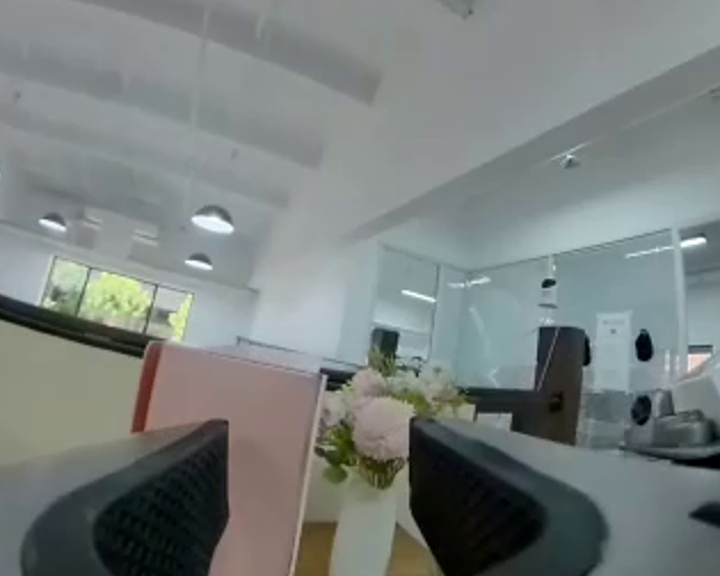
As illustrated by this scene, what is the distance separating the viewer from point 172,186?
460.6 cm

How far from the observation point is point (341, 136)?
374.0 centimetres

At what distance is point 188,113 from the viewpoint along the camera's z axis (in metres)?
3.39

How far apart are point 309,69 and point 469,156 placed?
202.5 centimetres

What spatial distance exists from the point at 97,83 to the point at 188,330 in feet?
13.56

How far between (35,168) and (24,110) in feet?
4.28

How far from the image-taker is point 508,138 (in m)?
1.65

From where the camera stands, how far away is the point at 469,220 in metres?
4.08

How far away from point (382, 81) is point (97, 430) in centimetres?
350.0

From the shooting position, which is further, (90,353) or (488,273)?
(488,273)

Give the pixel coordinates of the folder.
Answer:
(243,517)

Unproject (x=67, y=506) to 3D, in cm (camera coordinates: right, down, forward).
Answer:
(-5.6, 4.5, 4.9)

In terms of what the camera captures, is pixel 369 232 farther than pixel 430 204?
Yes

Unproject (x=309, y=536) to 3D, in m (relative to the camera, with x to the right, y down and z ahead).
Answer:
(-0.082, 0.453, 0.558)

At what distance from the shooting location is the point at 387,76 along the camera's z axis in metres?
2.96

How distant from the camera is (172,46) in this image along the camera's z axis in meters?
2.53

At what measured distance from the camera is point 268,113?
138.53 inches

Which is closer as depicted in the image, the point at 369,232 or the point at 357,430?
the point at 357,430
